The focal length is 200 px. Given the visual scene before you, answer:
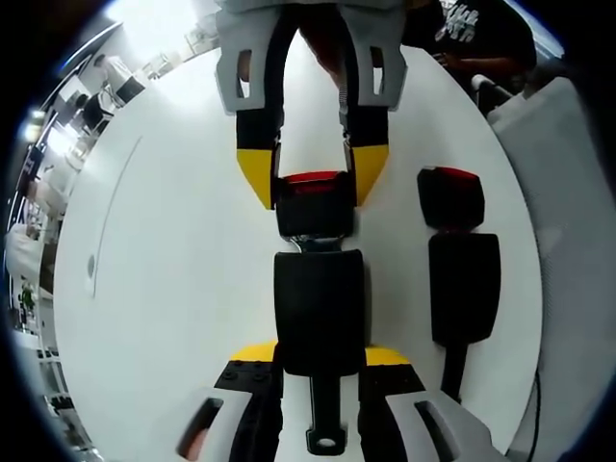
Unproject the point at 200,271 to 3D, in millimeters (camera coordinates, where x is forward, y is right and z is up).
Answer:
(146, -96, -22)

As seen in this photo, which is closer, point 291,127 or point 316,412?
point 316,412

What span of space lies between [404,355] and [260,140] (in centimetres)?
16.5

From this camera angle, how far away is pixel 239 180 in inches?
6.47

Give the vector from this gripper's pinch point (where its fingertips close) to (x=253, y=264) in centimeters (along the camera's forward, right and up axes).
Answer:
(2.9, -5.1, 4.5)

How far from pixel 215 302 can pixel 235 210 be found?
7.6cm

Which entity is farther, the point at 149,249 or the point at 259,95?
the point at 149,249

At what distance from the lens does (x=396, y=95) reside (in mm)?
82

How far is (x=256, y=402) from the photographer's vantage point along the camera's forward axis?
0.053 m

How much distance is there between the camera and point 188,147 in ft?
0.614

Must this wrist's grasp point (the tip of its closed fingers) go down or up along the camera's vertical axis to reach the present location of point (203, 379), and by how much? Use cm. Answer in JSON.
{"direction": "down", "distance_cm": 5.4}

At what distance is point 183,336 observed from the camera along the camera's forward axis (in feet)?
0.438

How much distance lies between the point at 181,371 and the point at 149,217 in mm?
163

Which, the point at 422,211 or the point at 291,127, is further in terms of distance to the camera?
the point at 291,127

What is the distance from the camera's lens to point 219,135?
185 millimetres

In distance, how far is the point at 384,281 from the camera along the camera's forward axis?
0.133m

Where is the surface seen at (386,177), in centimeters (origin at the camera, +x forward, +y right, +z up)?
(15.3, 5.5, 5.5)

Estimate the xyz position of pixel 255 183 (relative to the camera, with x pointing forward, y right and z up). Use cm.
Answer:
(11.7, -3.9, 3.8)

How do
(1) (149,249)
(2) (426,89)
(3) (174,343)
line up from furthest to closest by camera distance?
(2) (426,89) → (1) (149,249) → (3) (174,343)

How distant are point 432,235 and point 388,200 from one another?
0.043m

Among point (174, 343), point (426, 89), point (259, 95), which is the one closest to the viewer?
point (259, 95)

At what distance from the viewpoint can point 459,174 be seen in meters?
0.118

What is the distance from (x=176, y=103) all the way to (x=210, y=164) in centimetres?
23.4

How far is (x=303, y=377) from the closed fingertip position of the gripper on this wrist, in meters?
0.037

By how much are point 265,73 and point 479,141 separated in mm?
234

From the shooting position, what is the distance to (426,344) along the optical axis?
119 mm

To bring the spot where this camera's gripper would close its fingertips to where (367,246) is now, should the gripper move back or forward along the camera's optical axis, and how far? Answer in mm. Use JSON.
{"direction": "forward", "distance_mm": 25}
